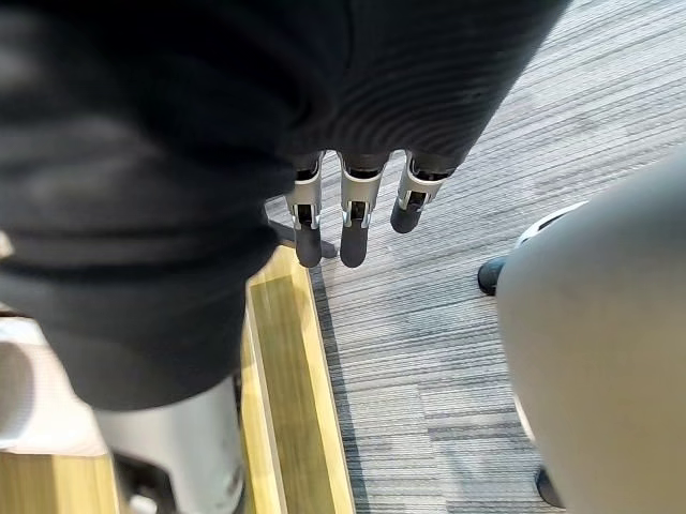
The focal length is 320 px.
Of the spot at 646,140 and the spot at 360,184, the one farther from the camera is the spot at 646,140.
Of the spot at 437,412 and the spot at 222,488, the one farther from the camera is the spot at 437,412.
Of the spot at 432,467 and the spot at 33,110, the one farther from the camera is the spot at 432,467.
